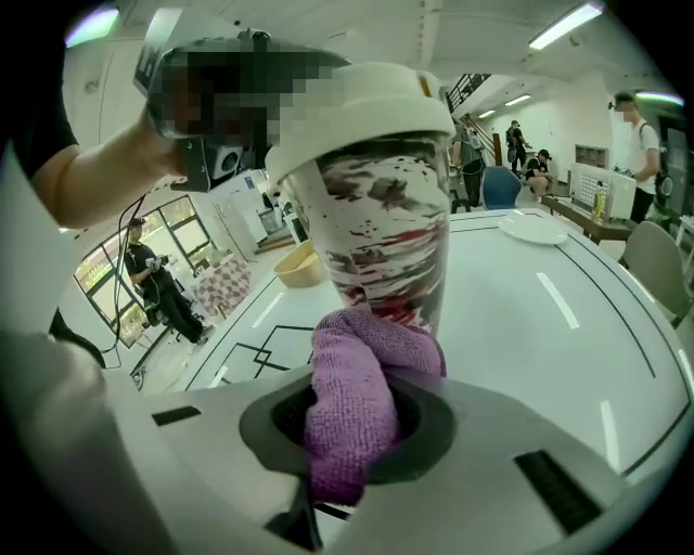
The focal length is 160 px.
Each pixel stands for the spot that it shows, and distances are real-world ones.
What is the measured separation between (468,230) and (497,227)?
0.071 meters

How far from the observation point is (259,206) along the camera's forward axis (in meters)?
5.131

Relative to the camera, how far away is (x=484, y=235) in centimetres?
28.9

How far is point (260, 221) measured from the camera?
16.828ft

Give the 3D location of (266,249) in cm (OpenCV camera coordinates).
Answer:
(-255.1, -97.3, 468.3)

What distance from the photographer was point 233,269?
5.339 ft

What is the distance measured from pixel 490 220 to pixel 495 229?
0.059 m

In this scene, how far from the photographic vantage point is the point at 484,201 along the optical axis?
1304mm

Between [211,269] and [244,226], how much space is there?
3.875m

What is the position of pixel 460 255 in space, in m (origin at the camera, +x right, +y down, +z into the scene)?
(0.208, -0.049, 0.273)

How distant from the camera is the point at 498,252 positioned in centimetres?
23.7

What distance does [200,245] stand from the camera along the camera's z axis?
3855mm

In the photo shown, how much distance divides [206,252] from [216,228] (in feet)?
2.744

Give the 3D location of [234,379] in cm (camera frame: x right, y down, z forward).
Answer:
(-18.5, 15.9, 21.1)

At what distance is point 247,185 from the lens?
185.94 inches

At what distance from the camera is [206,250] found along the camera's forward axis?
13.224 ft
